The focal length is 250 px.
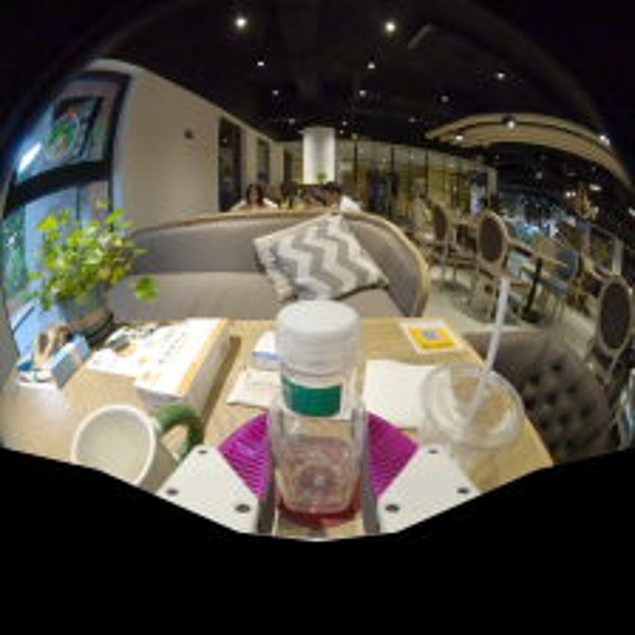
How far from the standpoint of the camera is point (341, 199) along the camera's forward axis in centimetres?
239.5

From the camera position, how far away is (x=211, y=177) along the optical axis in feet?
8.669

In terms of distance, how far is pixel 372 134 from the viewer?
4.489 metres

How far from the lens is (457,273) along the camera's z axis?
316.8 cm

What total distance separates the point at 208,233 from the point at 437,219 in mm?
2318

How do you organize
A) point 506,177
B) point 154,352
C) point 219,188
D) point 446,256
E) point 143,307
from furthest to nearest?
point 506,177
point 219,188
point 446,256
point 143,307
point 154,352

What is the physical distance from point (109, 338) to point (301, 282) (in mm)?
763

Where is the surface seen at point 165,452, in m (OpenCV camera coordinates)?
(-0.104, 0.092, 0.125)

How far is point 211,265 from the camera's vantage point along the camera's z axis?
126.7 centimetres

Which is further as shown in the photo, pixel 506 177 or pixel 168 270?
pixel 506 177

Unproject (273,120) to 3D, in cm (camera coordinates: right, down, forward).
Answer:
(-91.9, -406.3, 384.8)

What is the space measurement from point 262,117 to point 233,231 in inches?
168.16

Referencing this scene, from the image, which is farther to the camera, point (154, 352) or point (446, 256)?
point (446, 256)

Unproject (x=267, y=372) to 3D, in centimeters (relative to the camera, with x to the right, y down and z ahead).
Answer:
(-6.7, 7.5, 32.0)

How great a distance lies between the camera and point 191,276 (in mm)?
1245

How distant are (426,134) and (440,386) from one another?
21.076 ft

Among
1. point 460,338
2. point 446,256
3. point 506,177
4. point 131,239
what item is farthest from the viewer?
point 506,177

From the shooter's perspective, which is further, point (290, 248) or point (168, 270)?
point (168, 270)

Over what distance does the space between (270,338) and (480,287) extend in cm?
322.9

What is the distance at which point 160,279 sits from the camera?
122.3cm

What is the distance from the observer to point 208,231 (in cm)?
121.9

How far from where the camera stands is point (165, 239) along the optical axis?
1219 millimetres

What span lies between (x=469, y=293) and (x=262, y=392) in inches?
114.84
